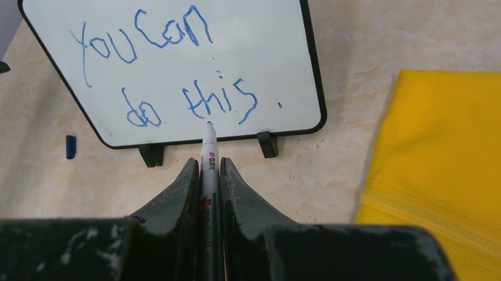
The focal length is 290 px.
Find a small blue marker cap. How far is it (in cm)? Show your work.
Position in the image: (70, 146)
Opposite edges: (71, 135), (71, 159)
Size in pixels = 159 − 135 = 24 px
Actual size ≈ 4.0 cm
Depth = focal length × actual size ÷ size in pixels = 290 × 4.0 ÷ 24 = 48.3 cm
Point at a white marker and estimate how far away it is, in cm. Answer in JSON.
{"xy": [209, 155], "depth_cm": 13.9}
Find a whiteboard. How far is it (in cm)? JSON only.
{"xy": [170, 42], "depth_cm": 27.5}
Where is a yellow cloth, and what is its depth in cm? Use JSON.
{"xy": [443, 168], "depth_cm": 22.3}
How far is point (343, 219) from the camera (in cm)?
27.0
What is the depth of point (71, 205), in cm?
42.1
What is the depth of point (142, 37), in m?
0.28
